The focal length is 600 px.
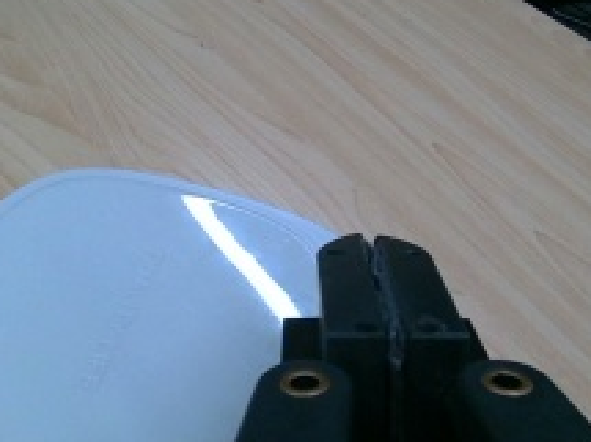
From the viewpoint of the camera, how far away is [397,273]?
3.75 inches

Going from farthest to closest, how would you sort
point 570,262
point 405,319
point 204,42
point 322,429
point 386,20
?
point 386,20, point 204,42, point 570,262, point 405,319, point 322,429

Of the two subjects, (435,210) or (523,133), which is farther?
(523,133)

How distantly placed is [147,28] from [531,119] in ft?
0.808

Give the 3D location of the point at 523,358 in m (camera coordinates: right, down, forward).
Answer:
(0.096, 0.058, 0.246)

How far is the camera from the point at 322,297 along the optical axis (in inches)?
3.53

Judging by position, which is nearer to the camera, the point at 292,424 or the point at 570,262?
the point at 292,424

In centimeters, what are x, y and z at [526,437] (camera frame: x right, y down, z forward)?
(2.3, 2.2, 5.9)

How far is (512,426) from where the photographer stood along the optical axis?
61mm

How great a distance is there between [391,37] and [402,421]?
36.7 cm

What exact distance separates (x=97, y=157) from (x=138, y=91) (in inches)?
2.24

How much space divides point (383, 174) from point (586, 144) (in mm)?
131

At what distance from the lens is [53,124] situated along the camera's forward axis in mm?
319

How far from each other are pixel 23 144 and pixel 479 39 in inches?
11.77

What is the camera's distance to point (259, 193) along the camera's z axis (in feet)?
0.975

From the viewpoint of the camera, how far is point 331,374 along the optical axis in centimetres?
7.1

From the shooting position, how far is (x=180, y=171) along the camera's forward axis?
0.303 meters

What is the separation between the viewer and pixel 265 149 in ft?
1.047

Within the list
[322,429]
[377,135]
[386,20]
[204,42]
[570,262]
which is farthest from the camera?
[386,20]

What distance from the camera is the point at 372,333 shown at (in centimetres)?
8.0

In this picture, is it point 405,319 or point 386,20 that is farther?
point 386,20

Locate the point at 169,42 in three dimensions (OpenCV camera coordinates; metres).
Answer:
(-0.078, -0.111, 0.378)

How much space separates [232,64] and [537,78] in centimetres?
19.8
